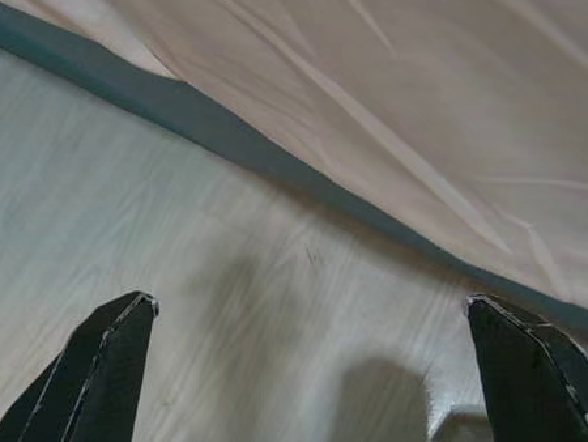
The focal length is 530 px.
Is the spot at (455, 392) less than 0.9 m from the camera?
yes
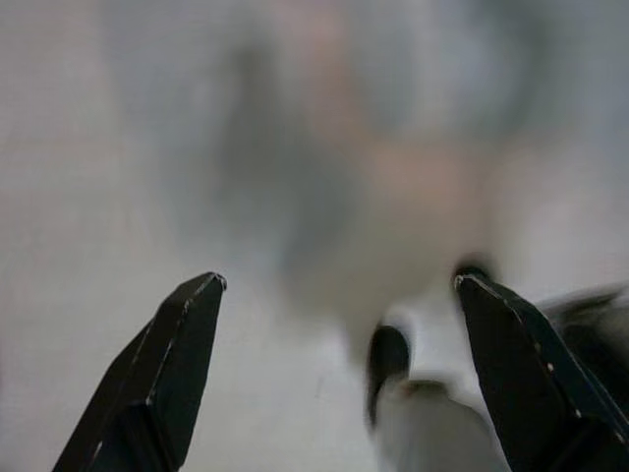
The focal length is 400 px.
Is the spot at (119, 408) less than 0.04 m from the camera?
no
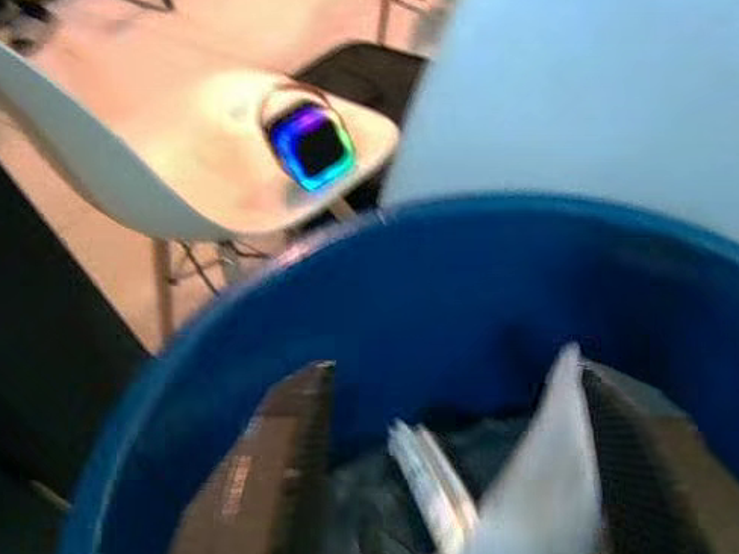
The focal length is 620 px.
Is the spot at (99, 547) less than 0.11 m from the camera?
no
